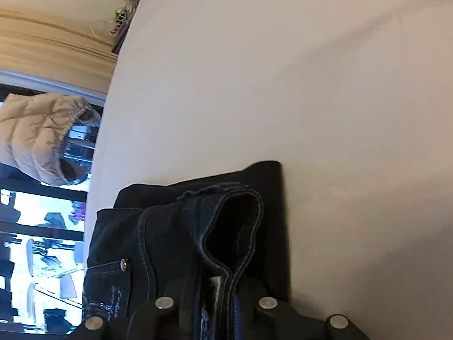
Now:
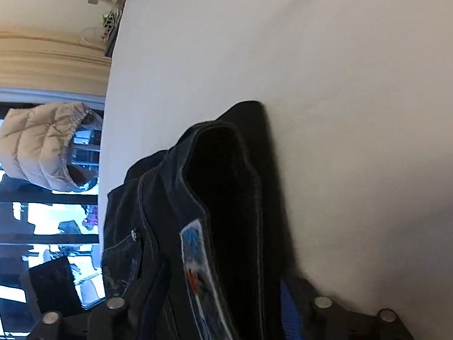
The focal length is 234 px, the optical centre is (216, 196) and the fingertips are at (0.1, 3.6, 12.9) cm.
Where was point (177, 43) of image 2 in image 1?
[190, 58]
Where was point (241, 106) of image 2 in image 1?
[261, 164]
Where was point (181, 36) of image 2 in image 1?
[194, 51]
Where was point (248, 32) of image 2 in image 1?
[274, 64]
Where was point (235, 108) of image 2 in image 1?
[255, 166]
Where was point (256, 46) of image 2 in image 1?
[282, 83]
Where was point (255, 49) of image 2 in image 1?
[281, 86]
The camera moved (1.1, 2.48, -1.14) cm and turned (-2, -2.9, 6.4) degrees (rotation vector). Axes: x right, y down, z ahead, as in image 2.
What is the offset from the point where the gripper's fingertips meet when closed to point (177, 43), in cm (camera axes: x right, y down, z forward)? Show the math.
Match in image 1: (190, 58)
Lens distortion: too large to triangulate
Depth ≈ 24.5 cm
Right of the camera ≈ -4.8 cm
Down from the camera ≈ -19.3 cm
Offset = (right, down, depth) - fingertips = (-4.8, -19.3, 24.5) - (0.1, 3.6, 12.9) = (-4.9, -22.9, 11.6) cm
If I closed now, would that point be between the fingertips? no
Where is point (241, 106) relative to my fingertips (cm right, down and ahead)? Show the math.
Match in image 1: (261, 164)
Lens distortion: too large to triangulate
Depth ≈ 13.5 cm
Right of the camera ≈ 1.6 cm
Down from the camera ≈ -5.5 cm
Offset = (right, down, depth) - fingertips = (1.6, -5.5, 13.5) - (0.1, 3.6, 12.9) = (1.5, -9.1, 0.6) cm
If I closed now, would that point be between the fingertips? no
